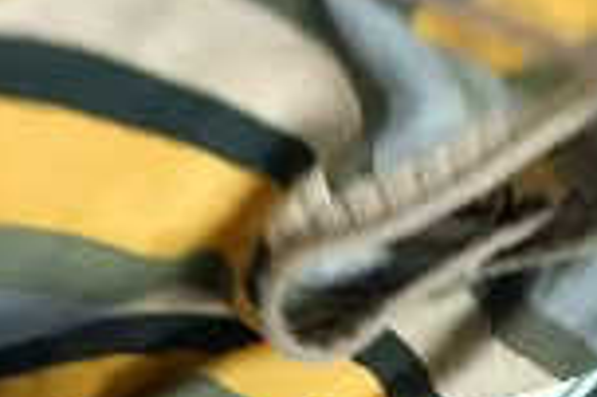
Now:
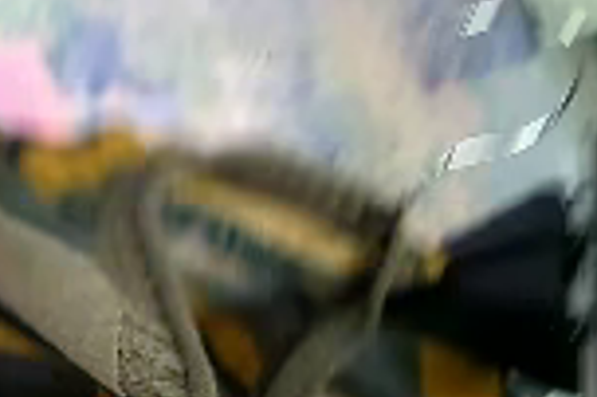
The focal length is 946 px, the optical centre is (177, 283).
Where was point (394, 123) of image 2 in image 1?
out of view
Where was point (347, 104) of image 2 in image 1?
out of view
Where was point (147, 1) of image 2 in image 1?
out of view
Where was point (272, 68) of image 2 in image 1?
out of view
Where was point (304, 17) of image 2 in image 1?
out of view
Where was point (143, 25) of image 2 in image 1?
out of view
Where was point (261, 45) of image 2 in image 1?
out of view
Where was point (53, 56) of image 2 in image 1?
out of view
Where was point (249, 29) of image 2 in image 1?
out of view
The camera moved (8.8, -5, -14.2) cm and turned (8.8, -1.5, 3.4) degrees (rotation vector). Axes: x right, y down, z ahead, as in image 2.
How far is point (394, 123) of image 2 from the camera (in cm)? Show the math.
Match in image 1: out of view, so can't triangulate
Depth ≈ 74.4 cm
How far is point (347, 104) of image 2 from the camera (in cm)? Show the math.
Match in image 1: out of view, so can't triangulate
Depth ≈ 71.7 cm
